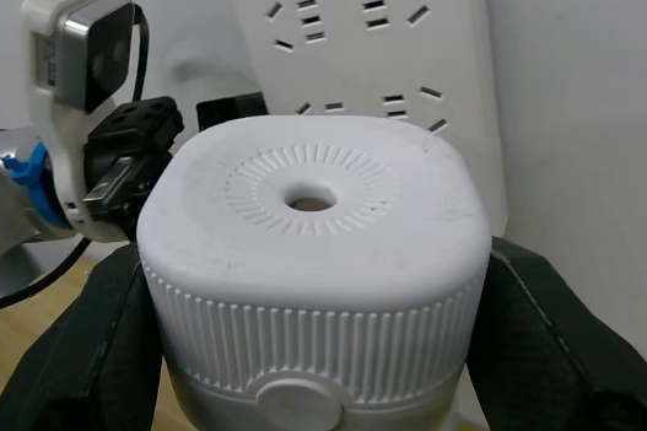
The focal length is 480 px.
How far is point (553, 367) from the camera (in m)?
0.06
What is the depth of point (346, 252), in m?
0.07
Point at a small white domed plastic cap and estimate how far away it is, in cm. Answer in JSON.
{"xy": [316, 246], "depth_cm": 7.0}
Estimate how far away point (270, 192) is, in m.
0.09
